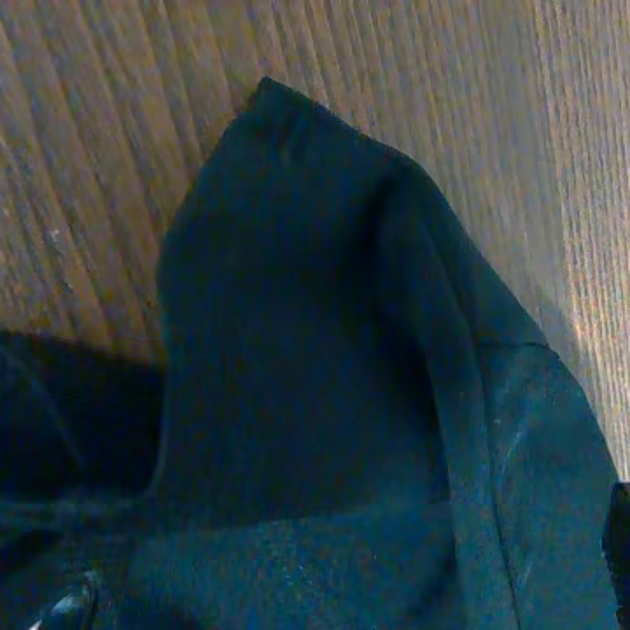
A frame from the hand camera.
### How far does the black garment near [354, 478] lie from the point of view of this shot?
4.5 inches.

